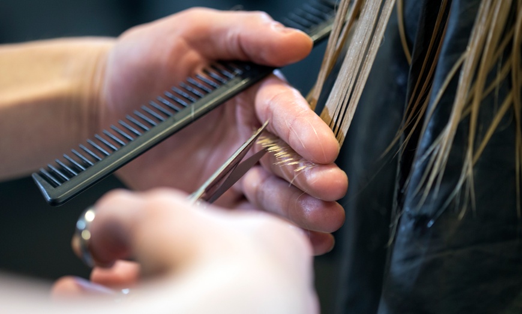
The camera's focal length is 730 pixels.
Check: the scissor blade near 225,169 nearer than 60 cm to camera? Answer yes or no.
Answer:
yes
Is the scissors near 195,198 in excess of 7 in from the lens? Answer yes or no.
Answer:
yes
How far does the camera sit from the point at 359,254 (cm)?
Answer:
approx. 46.6 cm
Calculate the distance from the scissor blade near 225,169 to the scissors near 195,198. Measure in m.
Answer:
approx. 0.027 m
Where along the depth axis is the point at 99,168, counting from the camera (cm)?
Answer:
approx. 38.3 cm
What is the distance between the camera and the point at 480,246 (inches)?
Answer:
approx. 14.0 in
